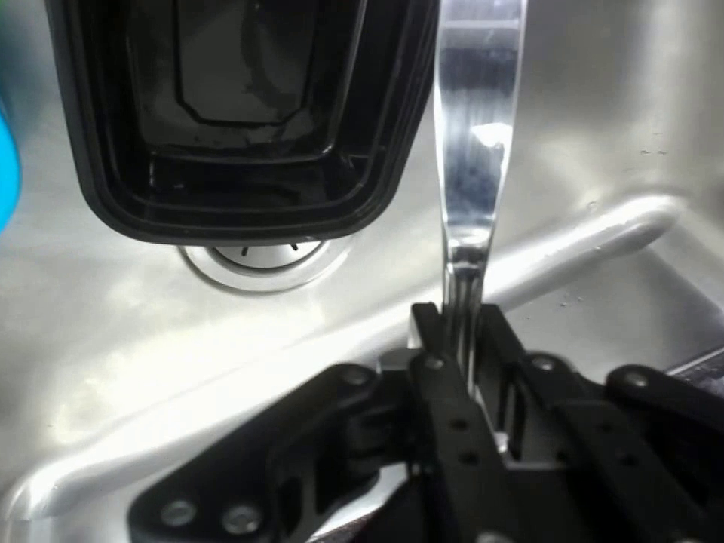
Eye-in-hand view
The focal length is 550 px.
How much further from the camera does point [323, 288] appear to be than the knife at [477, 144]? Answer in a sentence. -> The extra depth of point [323, 288] over the knife at [477, 144] is 25.5 cm.
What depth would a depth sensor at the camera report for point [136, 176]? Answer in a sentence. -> The z-distance from the camera to point [136, 176] is 26.6 cm.
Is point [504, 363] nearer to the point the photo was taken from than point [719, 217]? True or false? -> True.
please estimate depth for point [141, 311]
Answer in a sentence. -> Relative to the camera, point [141, 311] sits at a depth of 35.8 cm.
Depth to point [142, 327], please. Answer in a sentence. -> From the viewpoint of this photo, point [142, 327] is 36.7 cm away.
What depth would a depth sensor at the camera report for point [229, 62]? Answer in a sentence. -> The distance from the camera to point [229, 62] is 26.2 cm.
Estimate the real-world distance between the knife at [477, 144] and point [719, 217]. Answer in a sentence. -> Between the knife at [477, 144] and point [719, 217], the distance is 32.4 cm.
